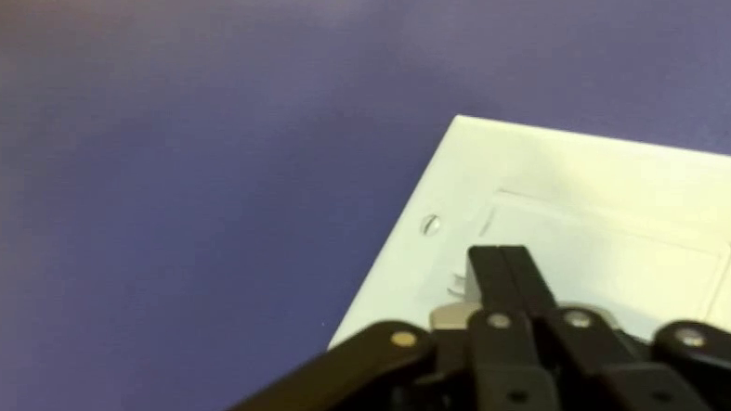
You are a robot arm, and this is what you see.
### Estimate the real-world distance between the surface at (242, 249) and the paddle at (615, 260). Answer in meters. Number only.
0.135

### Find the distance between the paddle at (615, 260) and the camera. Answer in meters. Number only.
0.169

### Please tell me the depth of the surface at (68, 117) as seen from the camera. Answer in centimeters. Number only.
40.5

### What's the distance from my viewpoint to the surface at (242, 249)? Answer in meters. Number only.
0.251

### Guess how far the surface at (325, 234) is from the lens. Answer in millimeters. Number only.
232

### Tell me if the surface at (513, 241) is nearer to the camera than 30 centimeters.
yes

